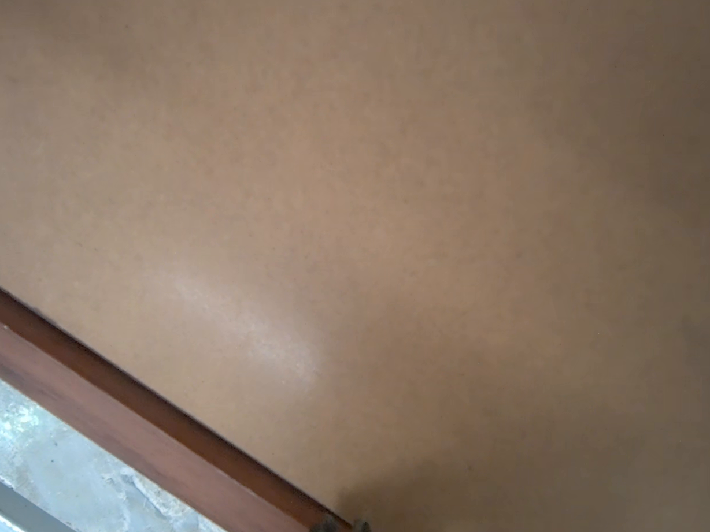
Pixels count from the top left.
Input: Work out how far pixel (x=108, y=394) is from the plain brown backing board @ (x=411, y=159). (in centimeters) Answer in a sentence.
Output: The distance separating pixel (x=108, y=394) and the plain brown backing board @ (x=411, y=159) is roughly 9.5 centimeters.
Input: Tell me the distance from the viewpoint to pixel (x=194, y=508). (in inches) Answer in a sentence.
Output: The distance between the lens and pixel (x=194, y=508) is 3.9 inches.
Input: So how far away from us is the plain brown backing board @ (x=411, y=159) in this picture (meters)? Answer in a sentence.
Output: In this image, the depth of the plain brown backing board @ (x=411, y=159) is roughly 0.087 meters.
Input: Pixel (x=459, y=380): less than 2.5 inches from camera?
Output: Nope.
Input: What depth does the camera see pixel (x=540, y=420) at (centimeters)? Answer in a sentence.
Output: The depth of pixel (x=540, y=420) is 8.8 centimeters.
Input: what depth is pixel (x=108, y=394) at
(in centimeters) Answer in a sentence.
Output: Pixel (x=108, y=394) appears at a camera distance of 9.9 centimeters.
